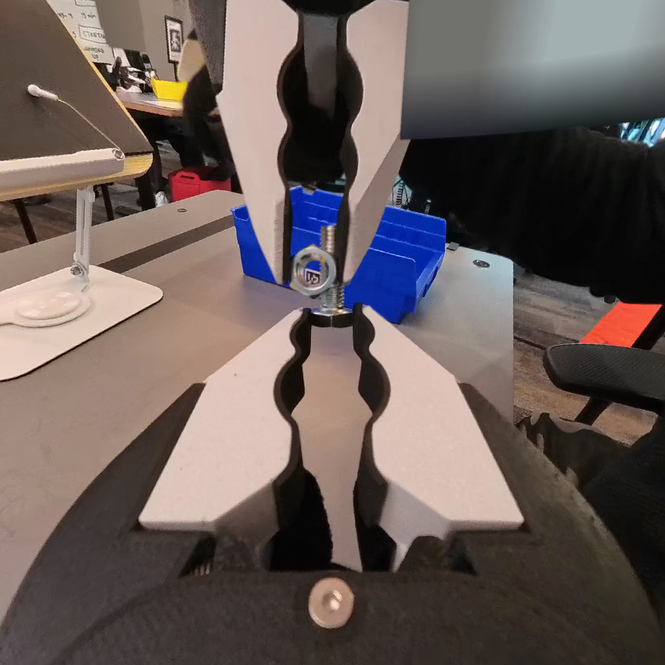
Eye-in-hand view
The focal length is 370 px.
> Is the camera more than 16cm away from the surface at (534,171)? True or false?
true
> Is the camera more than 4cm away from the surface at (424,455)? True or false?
true
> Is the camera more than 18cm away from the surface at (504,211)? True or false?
true
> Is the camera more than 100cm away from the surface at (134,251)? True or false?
false
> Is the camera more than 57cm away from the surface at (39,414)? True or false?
false
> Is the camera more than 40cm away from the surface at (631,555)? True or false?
false
